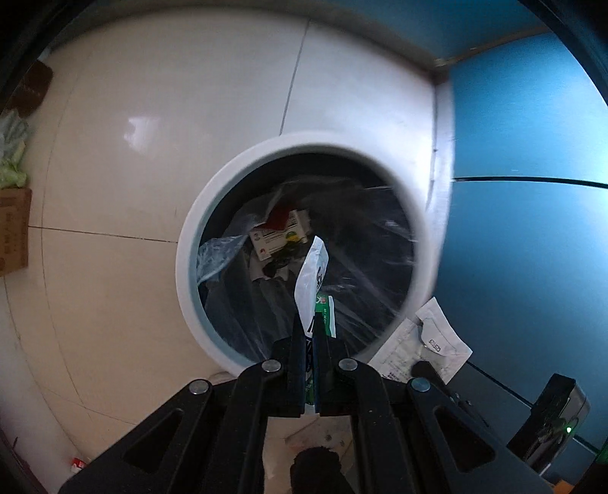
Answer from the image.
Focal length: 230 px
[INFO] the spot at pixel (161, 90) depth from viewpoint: 0.312 m
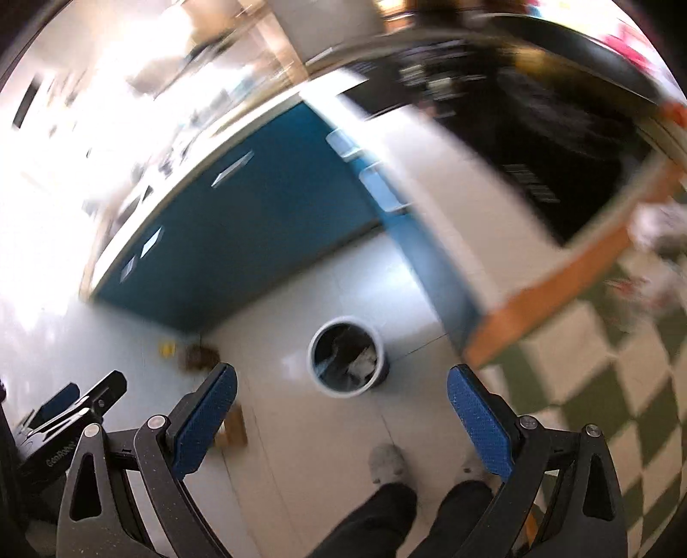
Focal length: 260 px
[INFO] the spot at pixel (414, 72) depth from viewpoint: 0.361 m
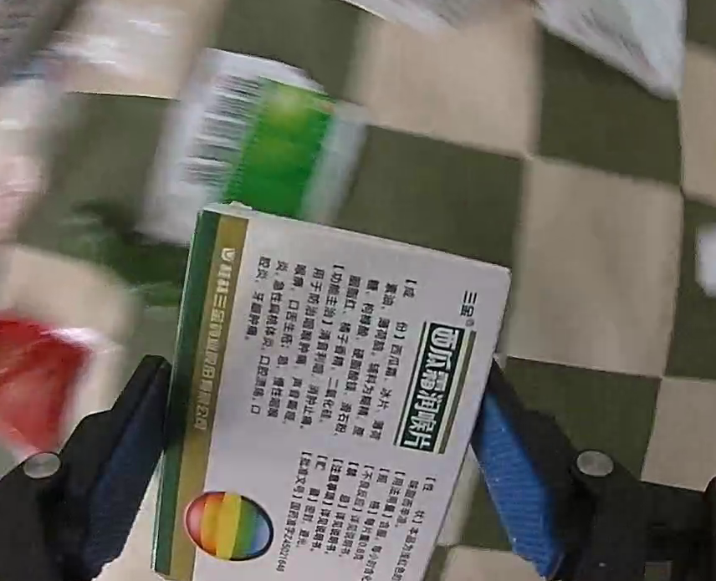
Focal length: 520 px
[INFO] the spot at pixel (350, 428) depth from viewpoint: 0.098 m
